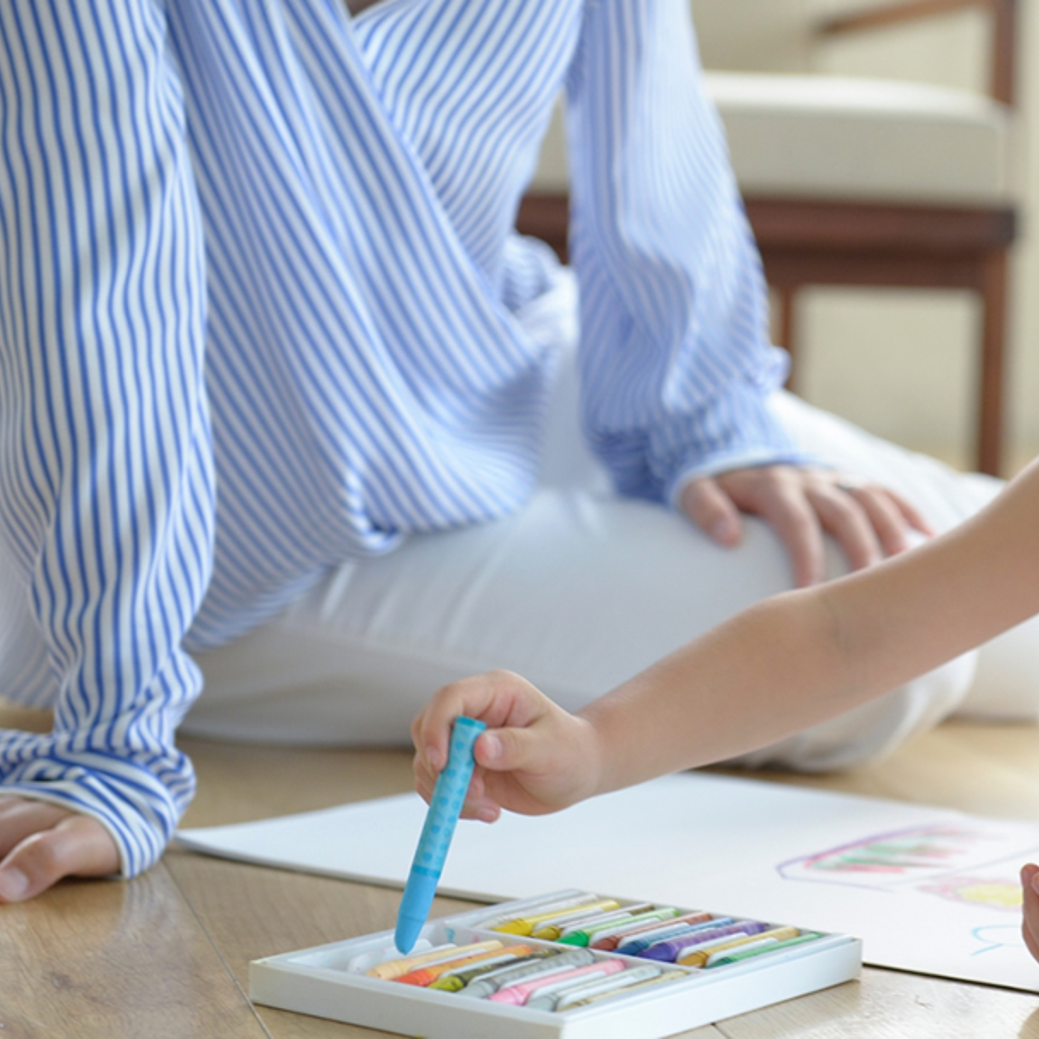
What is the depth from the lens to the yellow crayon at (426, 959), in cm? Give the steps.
Edge pixels: (369, 976), (497, 940)
True span across the view: about 6.3 cm
Apparent span = sqrt((497 - 369)^2 + (976 - 940)^2) = 133 px
Focal length: about 4560 px
Depth = focal length * true span / apparent span = 4560 * 6.3 / 133 = 216.0 cm
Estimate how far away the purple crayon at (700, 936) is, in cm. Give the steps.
Edge pixels: (644, 957), (762, 922)
True span across the view: about 5.9 cm
Apparent span = sqrt((762 - 644)^2 + (957 - 922)^2) = 123 px
Depth = focal length * true span / apparent span = 4560 * 5.9 / 123 = 218.7 cm
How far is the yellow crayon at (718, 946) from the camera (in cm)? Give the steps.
Edge pixels: (676, 963), (791, 926)
True span across the view: about 5.8 cm
Apparent span = sqrt((791 - 676)^2 + (963 - 926)^2) = 121 px
Depth = focal length * true span / apparent span = 4560 * 5.8 / 121 = 218.6 cm
